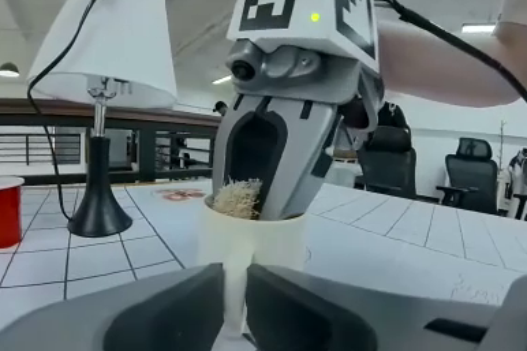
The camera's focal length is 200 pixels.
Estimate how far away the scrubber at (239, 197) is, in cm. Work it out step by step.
Real span ≈ 3.1 cm
Opposite edges: (213, 195), (258, 200)
Apparent span = √((258 - 213)² + (200 - 195)²) = 45 px
Depth = focal length × real span / apparent span = 200 × 3.1 / 45 = 13.8 cm
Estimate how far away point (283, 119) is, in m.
0.129
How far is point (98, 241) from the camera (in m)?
0.235
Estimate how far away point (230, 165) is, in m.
0.165
